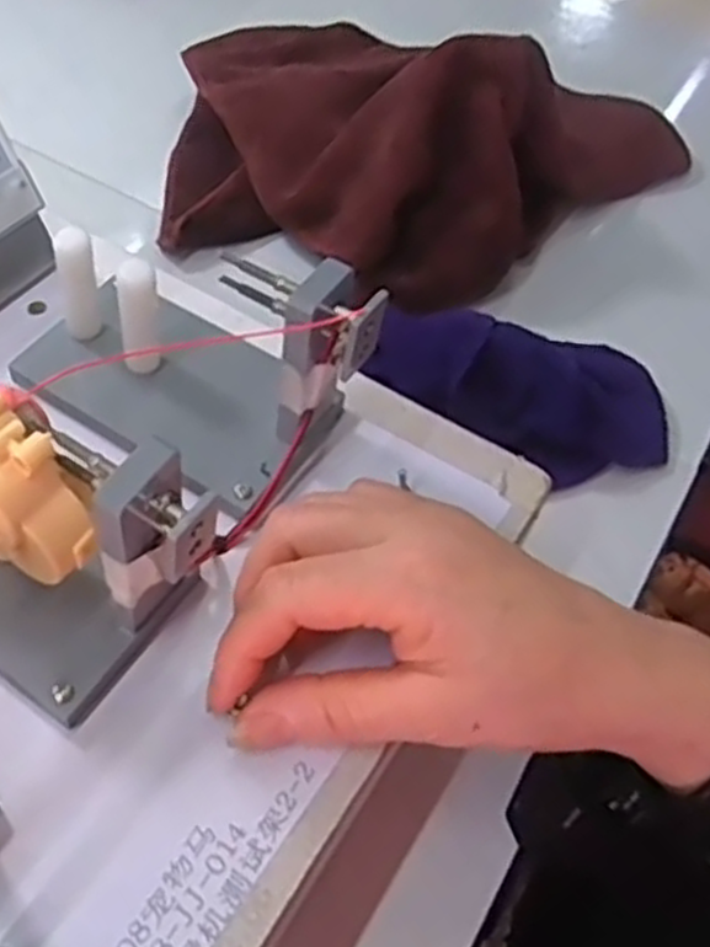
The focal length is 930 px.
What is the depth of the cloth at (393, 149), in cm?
53.1
